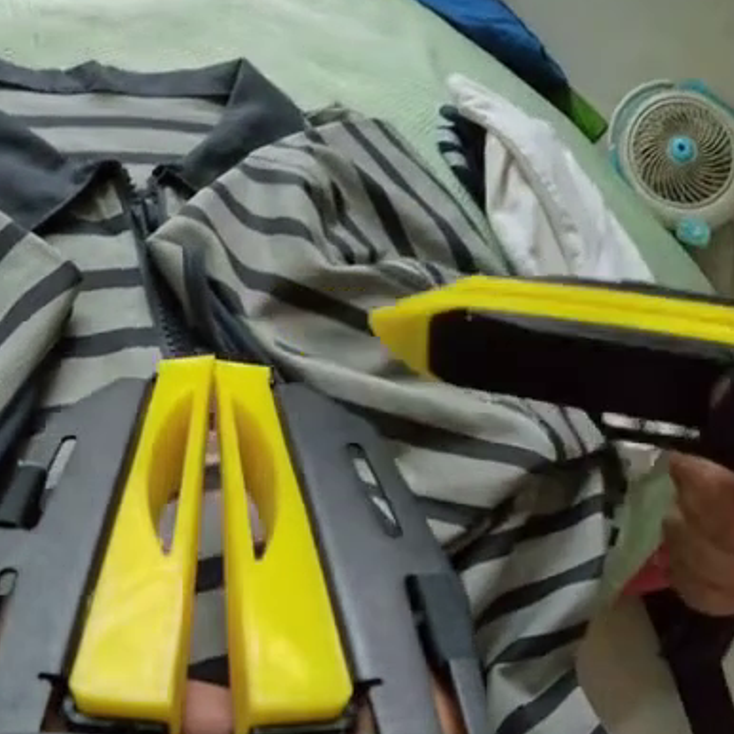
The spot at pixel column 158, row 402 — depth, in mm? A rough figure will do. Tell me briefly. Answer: 101 mm from the camera.
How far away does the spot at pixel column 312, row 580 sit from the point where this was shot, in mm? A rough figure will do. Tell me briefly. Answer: Close to 75 mm.
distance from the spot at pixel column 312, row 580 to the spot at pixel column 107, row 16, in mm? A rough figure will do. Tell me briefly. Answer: About 420 mm.
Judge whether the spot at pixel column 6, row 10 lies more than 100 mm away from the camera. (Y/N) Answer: Y.
